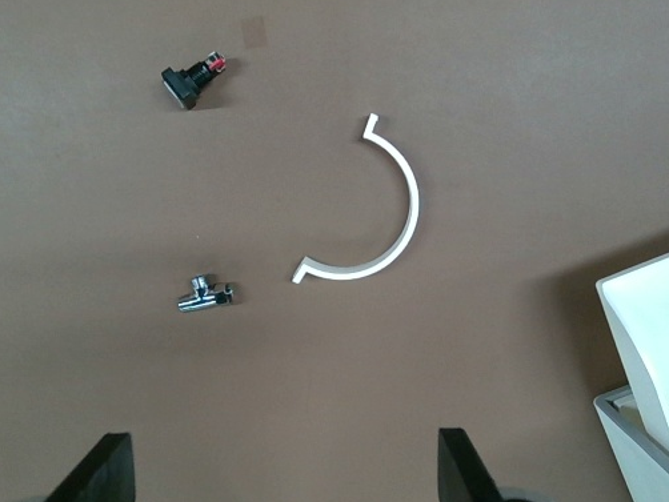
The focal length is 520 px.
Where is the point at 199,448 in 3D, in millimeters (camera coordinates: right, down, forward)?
(-162, 236, 613)

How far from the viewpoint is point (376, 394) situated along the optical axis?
0.595 m

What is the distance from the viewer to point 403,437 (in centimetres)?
60.4

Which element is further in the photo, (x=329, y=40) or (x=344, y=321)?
(x=344, y=321)

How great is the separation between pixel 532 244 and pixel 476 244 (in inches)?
2.35

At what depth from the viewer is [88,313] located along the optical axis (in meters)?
0.583

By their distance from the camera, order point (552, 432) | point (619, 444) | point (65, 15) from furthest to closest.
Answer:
point (552, 432) > point (619, 444) > point (65, 15)

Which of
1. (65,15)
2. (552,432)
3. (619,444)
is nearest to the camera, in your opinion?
(65,15)

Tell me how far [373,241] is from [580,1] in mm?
314

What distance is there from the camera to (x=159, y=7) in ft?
1.698

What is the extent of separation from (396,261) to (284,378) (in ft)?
0.612

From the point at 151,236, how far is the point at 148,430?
0.236 meters

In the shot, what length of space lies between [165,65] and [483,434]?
539 millimetres

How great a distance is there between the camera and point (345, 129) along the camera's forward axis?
538 millimetres

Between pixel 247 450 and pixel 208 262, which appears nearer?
pixel 208 262

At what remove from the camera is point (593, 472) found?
608mm

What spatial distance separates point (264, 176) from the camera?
54.9 centimetres

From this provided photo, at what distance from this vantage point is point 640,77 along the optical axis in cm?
52.2

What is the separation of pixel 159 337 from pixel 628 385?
20.91 inches

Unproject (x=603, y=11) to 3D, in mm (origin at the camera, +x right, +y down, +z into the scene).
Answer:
(265, -237, 511)

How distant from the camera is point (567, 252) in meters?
0.559

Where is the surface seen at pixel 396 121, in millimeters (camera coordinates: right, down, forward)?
(64, -134, 535)

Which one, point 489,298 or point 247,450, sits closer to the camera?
point 489,298
